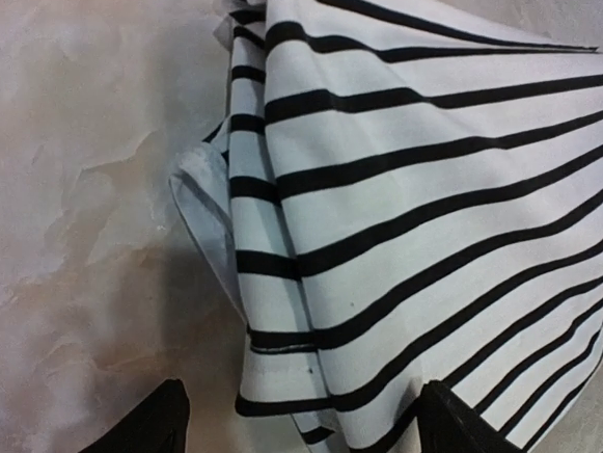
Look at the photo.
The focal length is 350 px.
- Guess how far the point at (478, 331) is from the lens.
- 4.4 in
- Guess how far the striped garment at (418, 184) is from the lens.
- 4.2 in
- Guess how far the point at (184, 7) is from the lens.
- 4.2 in
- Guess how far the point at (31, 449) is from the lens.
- 3.2 in
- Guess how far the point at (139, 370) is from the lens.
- 3.8 in
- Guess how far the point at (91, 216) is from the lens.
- 3.7 in
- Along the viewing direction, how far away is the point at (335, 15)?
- 4.0 in
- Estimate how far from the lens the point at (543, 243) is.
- 5.0 in
